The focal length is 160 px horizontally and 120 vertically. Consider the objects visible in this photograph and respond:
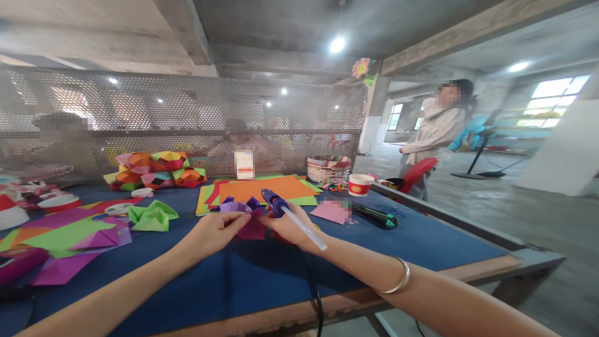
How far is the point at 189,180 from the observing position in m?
0.520

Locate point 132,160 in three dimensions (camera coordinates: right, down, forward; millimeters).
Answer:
(-530, -33, 431)

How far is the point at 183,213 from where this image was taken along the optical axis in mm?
366

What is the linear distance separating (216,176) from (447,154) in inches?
75.40

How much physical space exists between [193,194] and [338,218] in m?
0.464

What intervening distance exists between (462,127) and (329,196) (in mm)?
1461

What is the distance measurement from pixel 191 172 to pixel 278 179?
0.325 metres

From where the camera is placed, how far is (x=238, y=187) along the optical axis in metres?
0.545

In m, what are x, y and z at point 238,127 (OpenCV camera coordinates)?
(-0.515, -0.460, 1.284)

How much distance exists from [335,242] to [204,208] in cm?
33.7

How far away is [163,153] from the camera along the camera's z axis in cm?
47.4

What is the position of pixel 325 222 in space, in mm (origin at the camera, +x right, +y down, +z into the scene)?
(57, 165, 376)

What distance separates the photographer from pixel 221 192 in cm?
49.8

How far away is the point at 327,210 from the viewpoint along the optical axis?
0.426 m

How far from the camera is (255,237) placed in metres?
0.269

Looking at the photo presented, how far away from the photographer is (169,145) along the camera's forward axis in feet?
7.729

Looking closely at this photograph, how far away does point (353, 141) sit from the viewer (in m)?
0.812

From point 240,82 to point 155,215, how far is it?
6090 millimetres
